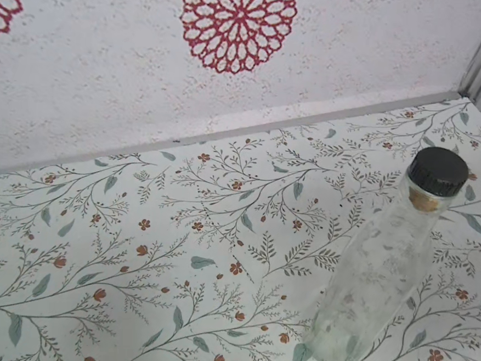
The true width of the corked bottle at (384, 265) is 6 cm.
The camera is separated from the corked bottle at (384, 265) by 27 cm.
